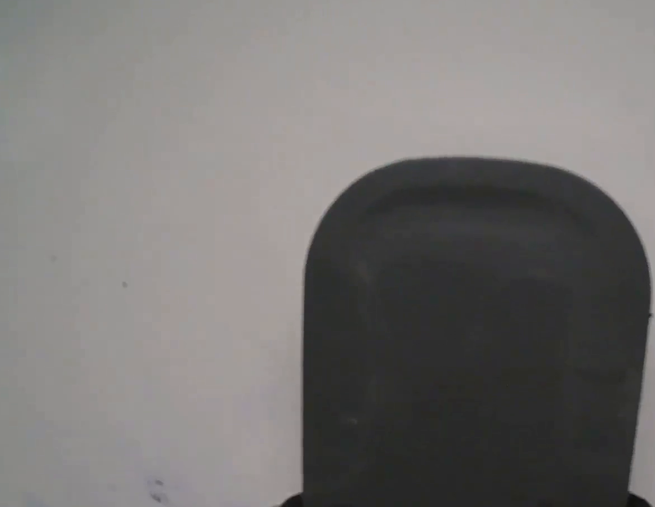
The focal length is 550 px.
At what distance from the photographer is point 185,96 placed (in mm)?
129

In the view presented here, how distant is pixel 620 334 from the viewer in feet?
0.250

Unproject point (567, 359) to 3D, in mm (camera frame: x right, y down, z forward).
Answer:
(36, 15, 78)

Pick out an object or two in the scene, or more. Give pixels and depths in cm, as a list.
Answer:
- eraser (476,454): 8.3 cm

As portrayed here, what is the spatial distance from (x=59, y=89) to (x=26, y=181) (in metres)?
0.024

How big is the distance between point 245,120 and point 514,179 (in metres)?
0.064

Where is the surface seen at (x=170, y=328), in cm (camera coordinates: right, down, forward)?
(-3.6, 1.6, 13.1)

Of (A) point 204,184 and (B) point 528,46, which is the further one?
(A) point 204,184

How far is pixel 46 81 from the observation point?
0.142m

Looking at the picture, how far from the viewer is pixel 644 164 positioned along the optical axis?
9.6 cm

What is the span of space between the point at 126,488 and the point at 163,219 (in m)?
0.067

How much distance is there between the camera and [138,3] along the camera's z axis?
5.24 inches

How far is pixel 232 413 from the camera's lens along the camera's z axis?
12.7cm

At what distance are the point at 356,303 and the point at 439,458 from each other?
0.029 metres

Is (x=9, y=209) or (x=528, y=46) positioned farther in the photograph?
(x=9, y=209)

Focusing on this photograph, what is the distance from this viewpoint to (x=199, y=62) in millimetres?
127

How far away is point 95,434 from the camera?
140mm

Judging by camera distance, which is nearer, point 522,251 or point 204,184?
point 522,251
